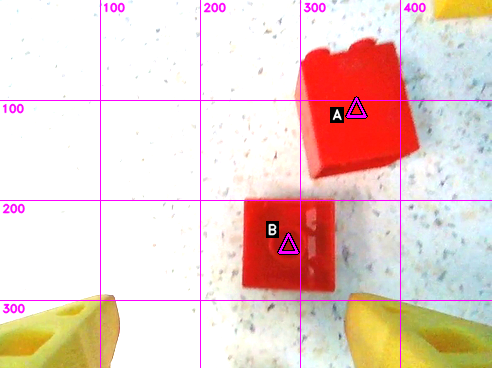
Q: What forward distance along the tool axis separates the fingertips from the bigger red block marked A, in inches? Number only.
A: 1.6
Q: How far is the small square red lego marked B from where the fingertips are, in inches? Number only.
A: 1.4
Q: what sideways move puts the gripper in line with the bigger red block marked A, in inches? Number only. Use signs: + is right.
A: 1.6
